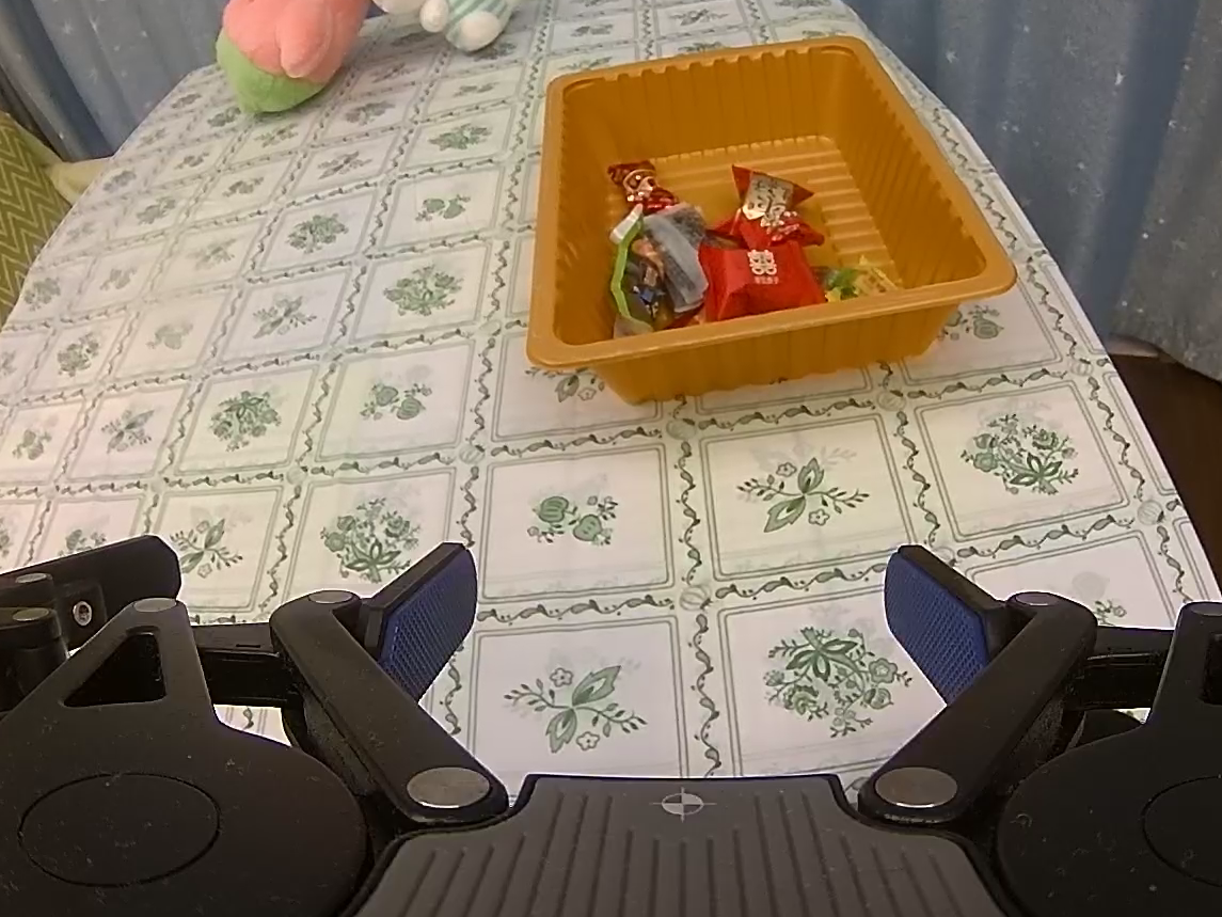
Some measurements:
[request] Suppose the lens faces north horizontally: is the orange tray seen at column 940, row 162 more to the east or west of the image centre?
(A) west
(B) east
[reply] B
[request] Turn this picture through a full turn: is the orange tray seen at column 940, row 162 then on the left or right of it?
(A) right
(B) left
[reply] A
